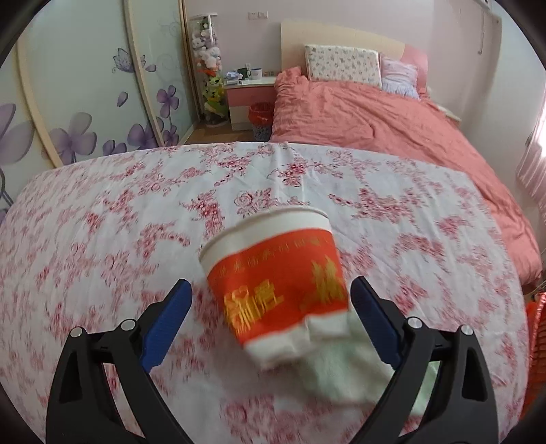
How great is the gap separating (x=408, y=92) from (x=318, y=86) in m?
0.916

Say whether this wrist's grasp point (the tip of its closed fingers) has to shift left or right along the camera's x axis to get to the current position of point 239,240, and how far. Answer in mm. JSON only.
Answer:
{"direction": "left", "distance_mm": 19}

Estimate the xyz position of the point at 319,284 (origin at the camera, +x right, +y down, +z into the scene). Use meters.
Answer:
(0.023, 0.030, 0.099)

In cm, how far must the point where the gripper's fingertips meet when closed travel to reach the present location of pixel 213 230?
7.6

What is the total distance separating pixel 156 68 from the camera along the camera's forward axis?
1.051 metres

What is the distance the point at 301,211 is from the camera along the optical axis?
124 mm

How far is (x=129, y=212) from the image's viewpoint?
0.197 meters

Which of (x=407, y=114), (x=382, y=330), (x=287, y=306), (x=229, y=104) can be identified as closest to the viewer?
(x=382, y=330)

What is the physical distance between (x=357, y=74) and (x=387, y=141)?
3.380 ft

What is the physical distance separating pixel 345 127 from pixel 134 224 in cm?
91.1

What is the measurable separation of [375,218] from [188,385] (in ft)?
0.686

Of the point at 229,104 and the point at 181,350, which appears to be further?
the point at 229,104

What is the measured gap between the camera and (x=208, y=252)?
128mm

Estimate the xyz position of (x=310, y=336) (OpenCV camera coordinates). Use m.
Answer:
(0.019, 0.054, 0.089)

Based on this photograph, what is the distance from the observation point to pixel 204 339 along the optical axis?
12.2 centimetres

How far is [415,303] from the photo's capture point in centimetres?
13.0

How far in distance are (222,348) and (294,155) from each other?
0.216 metres

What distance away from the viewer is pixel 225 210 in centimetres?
19.5

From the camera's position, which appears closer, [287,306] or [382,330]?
[382,330]

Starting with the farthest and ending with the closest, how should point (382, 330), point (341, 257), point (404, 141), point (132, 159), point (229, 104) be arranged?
1. point (229, 104)
2. point (404, 141)
3. point (132, 159)
4. point (341, 257)
5. point (382, 330)

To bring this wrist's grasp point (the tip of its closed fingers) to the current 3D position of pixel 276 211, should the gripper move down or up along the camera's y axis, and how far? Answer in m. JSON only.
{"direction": "up", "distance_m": 0.042}

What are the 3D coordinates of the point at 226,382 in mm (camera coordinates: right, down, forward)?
(-29, 101, 104)

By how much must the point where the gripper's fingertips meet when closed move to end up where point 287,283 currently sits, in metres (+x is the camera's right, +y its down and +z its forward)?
(0.008, -0.005, -0.029)

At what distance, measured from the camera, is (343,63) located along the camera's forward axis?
1.293 metres

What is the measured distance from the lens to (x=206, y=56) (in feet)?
4.378

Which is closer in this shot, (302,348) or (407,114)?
(302,348)

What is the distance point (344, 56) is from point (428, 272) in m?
1.873
